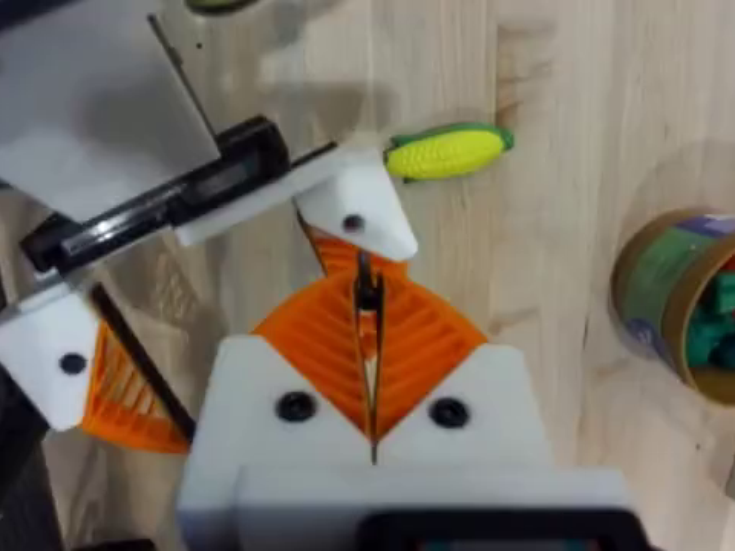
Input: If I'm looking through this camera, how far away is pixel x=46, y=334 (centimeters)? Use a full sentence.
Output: The distance from the camera to pixel x=46, y=334 comes out to 22.2 cm.
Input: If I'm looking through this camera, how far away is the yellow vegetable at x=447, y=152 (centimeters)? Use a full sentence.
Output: The distance from the camera to the yellow vegetable at x=447, y=152 comes out to 39.0 cm.
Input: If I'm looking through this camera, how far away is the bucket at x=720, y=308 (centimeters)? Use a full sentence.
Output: The distance from the camera to the bucket at x=720, y=308 comes out to 39.7 cm.
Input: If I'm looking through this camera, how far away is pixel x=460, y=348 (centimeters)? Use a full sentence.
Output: The distance from the camera to pixel x=460, y=348 comes out to 16.5 cm.
